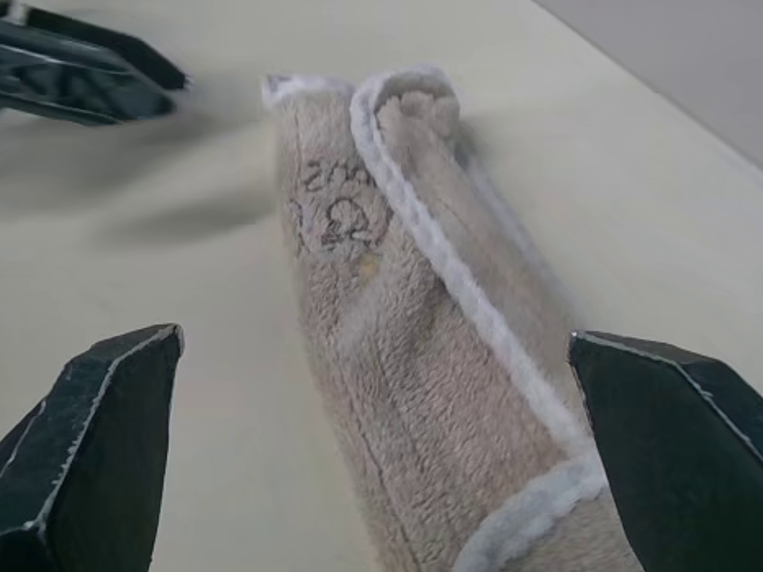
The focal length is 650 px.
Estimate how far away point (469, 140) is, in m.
0.280
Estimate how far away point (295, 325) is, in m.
0.224
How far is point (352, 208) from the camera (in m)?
0.250
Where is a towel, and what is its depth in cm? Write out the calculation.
Pixel: (441, 359)
Opposite edges: (323, 397), (576, 321)
Span in the image = √((576 − 323)² + (397 − 321)²) = 264 px
Real span ≈ 8.7 cm
Distance from the camera = focal length × real span ÷ span in the image = 650 × 8.7 ÷ 264 = 21.4 cm
